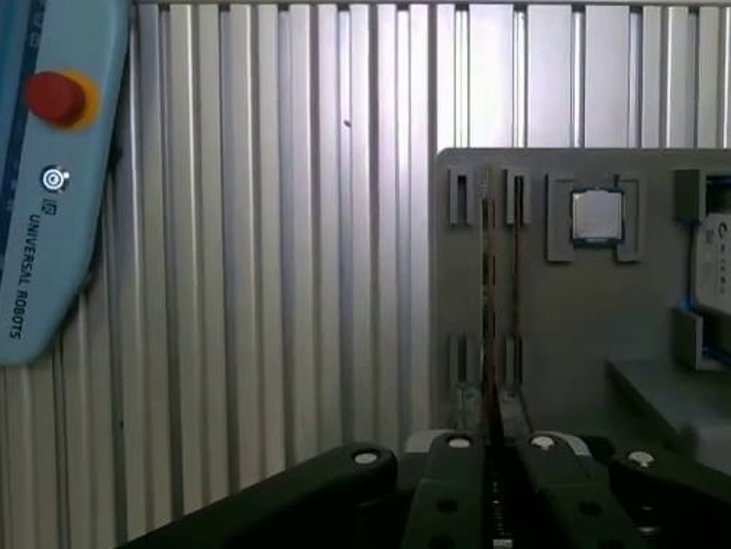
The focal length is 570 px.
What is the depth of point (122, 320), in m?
0.388
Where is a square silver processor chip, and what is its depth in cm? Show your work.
Position in the image: (595, 207)
Edge pixels: (597, 190), (597, 242)
Apparent size = 242 − 190 = 52 px
True size ≈ 3.4 cm
Distance = focal length × true size ÷ apparent size = 570 × 3.4 ÷ 52 = 37.3 cm
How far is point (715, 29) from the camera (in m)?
0.384
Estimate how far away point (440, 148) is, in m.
0.385
